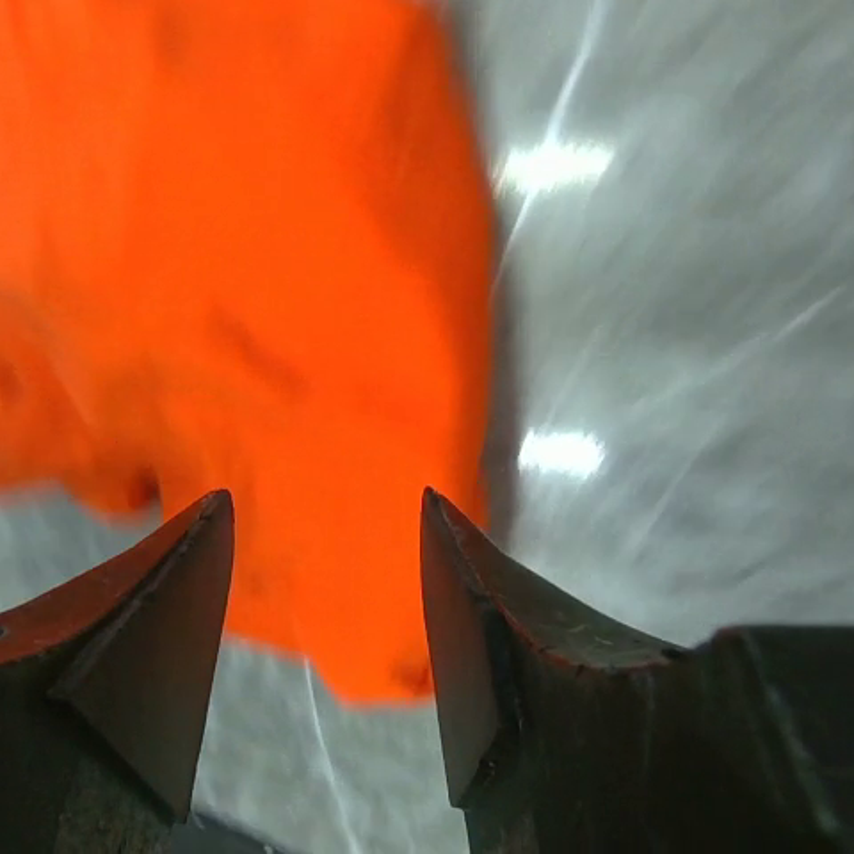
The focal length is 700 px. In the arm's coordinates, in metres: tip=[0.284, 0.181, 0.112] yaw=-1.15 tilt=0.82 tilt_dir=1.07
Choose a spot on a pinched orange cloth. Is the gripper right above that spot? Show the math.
Pinched orange cloth: pixel (189, 271)
Where the gripper would land: (488, 422)
Error right in the picture ~ -0.104 m
Error up in the picture ~ 0.045 m
Picture right, in the arm's axes = (cos(yaw), sin(yaw)) = (cos(-1.15), sin(-1.15)) = (0.408, -0.913)
Picture up, in the arm's axes = (-sin(yaw), cos(yaw)) = (0.913, 0.408)
Move = error right * picture right + error up * picture up = -0.104 * (0.408, -0.913) + 0.045 * (0.913, 0.408) = (-0.001, 0.113) m
New position = tip + move = (0.284, 0.181) + (-0.001, 0.113) = (0.283, 0.294) m
Length of the move = sqrt((-0.001)**2 + 0.113**2) = 0.113 m
Lined up (within 0.02 m)? 0.113 >= 0.02, so no
